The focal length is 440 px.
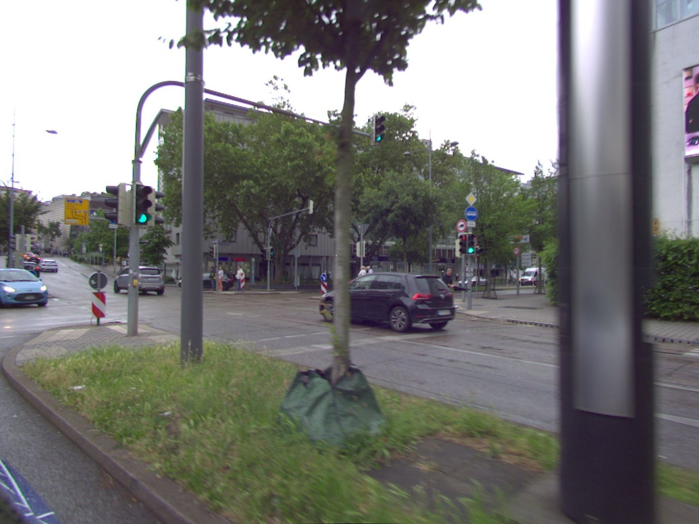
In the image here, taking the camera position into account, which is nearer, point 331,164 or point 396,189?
point 331,164

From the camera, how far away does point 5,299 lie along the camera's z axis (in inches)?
638

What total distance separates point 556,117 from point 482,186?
2264cm

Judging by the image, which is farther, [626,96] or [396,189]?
[396,189]

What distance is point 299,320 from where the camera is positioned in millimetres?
13222

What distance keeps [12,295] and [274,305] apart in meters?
9.56

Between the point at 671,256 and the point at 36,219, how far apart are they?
122ft

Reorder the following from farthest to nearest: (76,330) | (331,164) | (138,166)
(76,330)
(138,166)
(331,164)

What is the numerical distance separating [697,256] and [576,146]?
13.8 metres

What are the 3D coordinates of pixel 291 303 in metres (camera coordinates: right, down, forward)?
(-2.66, 1.86, 20.27)

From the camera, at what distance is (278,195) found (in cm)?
3378

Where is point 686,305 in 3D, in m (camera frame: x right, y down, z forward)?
(10.26, 1.29, 13.11)

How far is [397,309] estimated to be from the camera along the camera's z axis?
10612mm

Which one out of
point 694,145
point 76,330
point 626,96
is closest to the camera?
point 626,96

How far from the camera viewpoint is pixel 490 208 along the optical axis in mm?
25118

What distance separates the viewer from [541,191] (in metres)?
30.4

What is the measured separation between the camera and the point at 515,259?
74492 mm

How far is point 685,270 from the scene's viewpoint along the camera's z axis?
42.4ft

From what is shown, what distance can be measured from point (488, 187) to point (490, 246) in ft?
11.4

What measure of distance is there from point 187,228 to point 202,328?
5.73 metres

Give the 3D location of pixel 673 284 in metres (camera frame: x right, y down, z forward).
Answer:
(9.97, 0.67, 13.25)

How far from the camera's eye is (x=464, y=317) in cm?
1027
